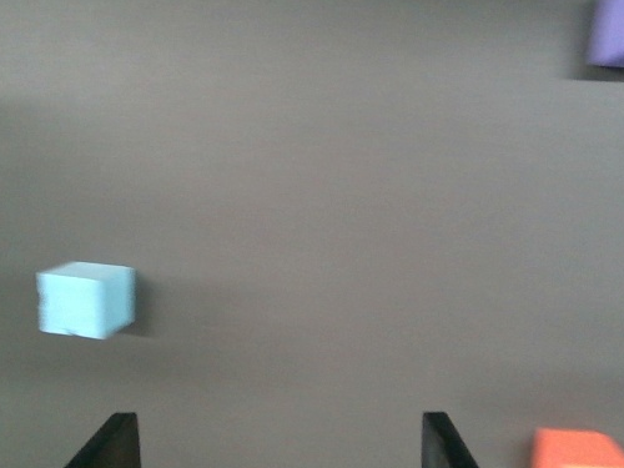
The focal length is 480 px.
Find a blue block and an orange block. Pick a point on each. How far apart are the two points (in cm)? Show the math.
Blue block: at (84, 298), depth ≈ 45.0 cm
Orange block: at (582, 467), depth ≈ 43.3 cm
Offset across the image ≈ 48.1 cm
Depth offset = 45.0 - 43.3 = 1.7 cm
Straight-line distance = √(offset across the image² + depth offset²) = √(48.1² + 1.7²) = 48.1 cm
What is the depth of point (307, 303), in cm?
49.1
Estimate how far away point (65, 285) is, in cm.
44.8
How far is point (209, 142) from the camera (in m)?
0.470
